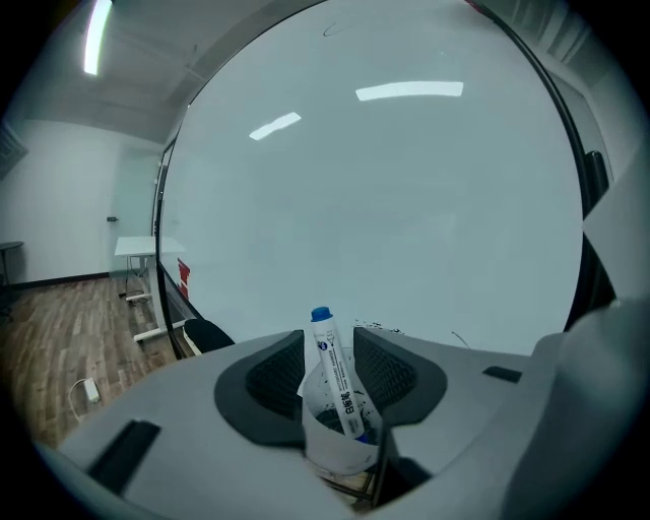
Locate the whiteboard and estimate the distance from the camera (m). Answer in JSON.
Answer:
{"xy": [386, 202], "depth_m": 0.102}

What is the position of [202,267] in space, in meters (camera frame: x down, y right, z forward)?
(0.019, -0.234, 0.241)

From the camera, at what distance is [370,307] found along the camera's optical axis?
4.36 inches

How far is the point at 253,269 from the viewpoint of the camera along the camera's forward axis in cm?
16.8

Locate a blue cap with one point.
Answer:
(321,314)

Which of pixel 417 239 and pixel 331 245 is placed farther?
pixel 331 245

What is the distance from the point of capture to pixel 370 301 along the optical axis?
11.1 centimetres

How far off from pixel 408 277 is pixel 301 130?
0.169 metres

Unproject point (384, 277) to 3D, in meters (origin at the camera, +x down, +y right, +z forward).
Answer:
(0.014, 0.041, 0.105)

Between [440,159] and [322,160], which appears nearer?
[440,159]

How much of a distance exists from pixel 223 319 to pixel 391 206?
0.282 meters

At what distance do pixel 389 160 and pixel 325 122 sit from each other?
76 millimetres

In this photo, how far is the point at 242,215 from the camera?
0.174 metres

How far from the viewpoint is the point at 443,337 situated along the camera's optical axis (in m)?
0.087

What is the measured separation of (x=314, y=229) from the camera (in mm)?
129

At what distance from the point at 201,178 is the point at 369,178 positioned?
336 mm

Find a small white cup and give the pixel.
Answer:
(330, 447)

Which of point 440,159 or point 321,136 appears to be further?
point 321,136

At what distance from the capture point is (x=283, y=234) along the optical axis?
0.472ft

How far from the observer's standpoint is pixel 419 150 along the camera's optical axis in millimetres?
90
